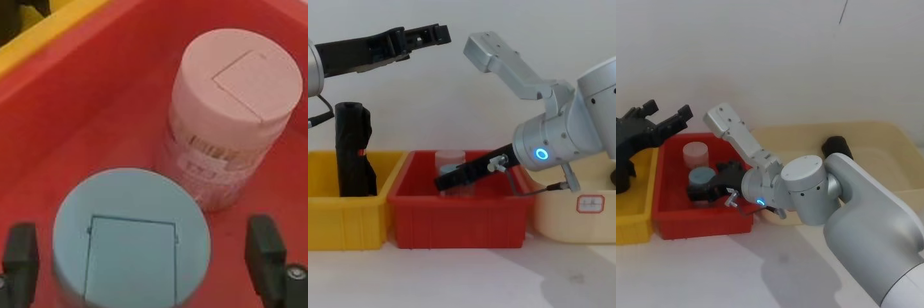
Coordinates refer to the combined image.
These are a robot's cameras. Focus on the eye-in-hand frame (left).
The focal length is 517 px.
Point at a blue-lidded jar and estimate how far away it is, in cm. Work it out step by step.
Pixel: (130, 262)
Opposite edges: (53, 256), (208, 233)
Apparent span = √((208 - 53)² + (256 - 233)²) = 157 px
True span ≈ 4.8 cm
Distance from the camera = focal length × true span / apparent span = 517 × 4.8 / 157 = 15.8 cm
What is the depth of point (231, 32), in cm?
21.8
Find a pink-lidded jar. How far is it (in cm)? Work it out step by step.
Pixel: (232, 109)
Opposite edges: (174, 80), (271, 147)
Apparent span = √((271 - 174)² + (147 - 80)²) = 118 px
True span ≈ 4.9 cm
Distance from the camera = focal length × true span / apparent span = 517 × 4.9 / 118 = 21.5 cm
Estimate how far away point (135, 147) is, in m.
0.27
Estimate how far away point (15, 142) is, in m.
0.23
